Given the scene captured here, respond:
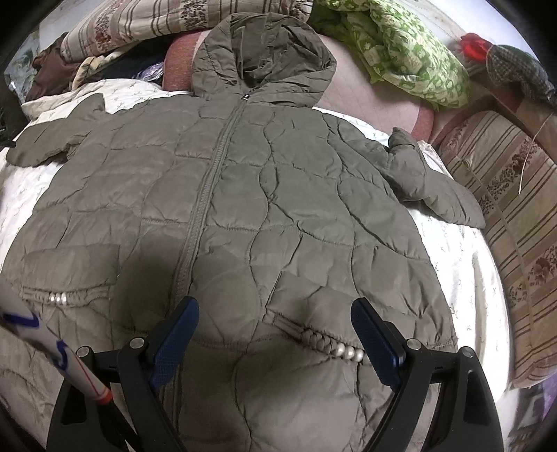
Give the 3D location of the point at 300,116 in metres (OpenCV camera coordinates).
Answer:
(0.044, -0.217, 0.333)

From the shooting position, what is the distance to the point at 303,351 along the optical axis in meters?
0.138

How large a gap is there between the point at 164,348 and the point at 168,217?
0.447 feet

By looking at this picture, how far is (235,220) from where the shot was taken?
189 millimetres

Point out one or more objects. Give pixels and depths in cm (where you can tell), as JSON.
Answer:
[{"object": "white leaf-print bedspread", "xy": [467, 264]}, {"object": "striped cushion", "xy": [515, 222]}, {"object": "grey-green quilted hooded jacket", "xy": [264, 194], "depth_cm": 21.5}, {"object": "green floral blanket", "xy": [411, 56]}]

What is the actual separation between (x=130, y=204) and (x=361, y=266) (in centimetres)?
23.1

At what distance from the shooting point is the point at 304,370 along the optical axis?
0.424 ft

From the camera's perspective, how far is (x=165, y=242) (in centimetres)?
16.3

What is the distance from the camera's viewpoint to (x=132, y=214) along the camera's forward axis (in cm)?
16.7

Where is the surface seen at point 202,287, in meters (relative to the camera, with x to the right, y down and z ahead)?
(-0.054, 0.036, 0.150)

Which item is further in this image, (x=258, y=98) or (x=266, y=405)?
(x=258, y=98)

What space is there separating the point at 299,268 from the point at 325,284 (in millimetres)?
26

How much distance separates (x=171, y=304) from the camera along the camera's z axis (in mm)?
137

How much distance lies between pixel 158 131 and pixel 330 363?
0.324 m

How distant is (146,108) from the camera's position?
0.256 m

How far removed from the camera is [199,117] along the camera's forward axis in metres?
0.275

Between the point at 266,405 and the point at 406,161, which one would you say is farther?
the point at 406,161

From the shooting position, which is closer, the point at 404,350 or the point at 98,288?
the point at 404,350
